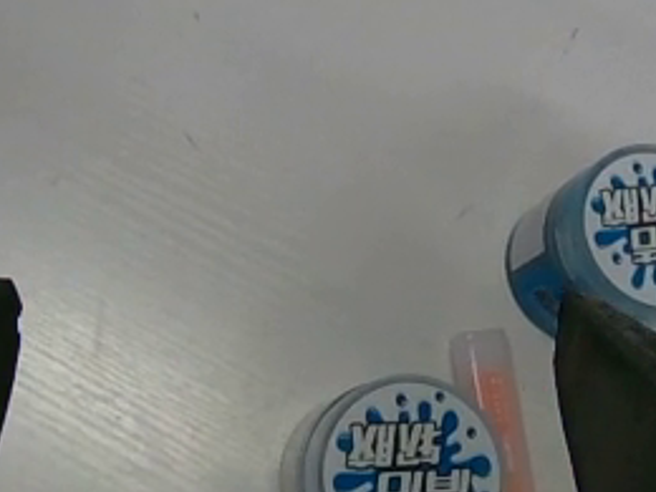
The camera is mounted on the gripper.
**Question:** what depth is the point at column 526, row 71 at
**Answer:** 44.1 cm

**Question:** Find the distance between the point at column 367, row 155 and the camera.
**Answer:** 41.5 cm

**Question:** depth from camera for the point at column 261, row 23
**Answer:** 42.2 cm

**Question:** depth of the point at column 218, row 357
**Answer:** 38.2 cm

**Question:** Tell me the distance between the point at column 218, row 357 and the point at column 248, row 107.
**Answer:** 10.5 cm

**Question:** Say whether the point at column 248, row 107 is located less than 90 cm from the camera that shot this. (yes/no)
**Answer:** yes

